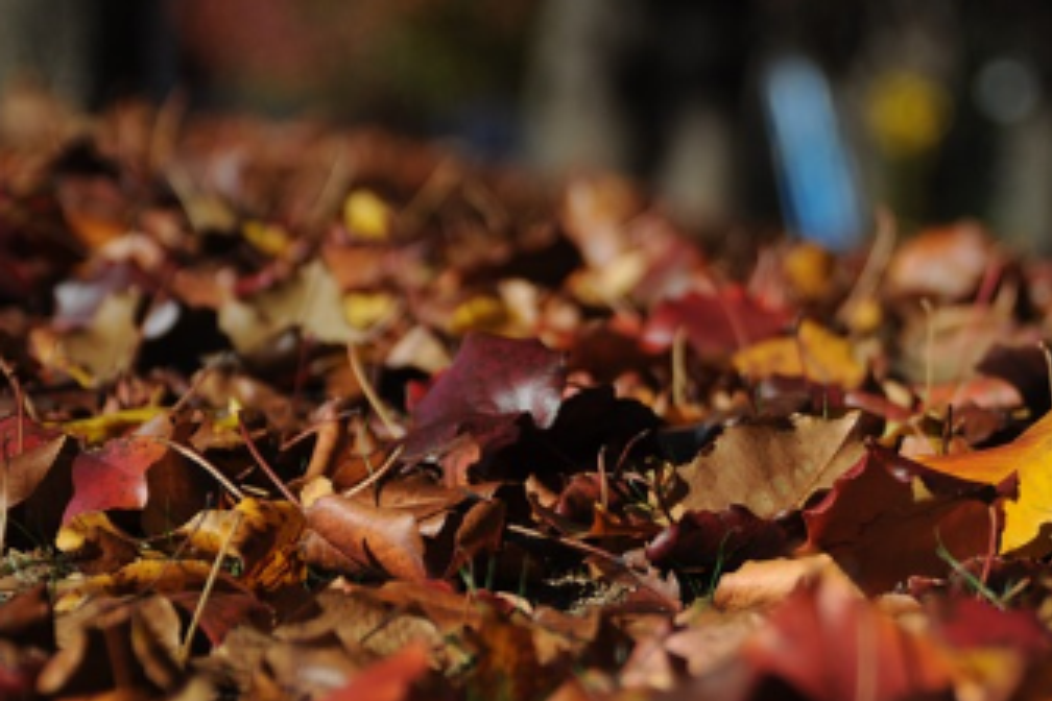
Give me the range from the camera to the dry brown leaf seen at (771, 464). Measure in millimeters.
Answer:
1041 mm
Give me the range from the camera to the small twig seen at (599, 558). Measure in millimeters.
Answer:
1041 mm
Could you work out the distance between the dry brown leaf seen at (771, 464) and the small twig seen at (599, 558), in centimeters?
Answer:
7.1 cm
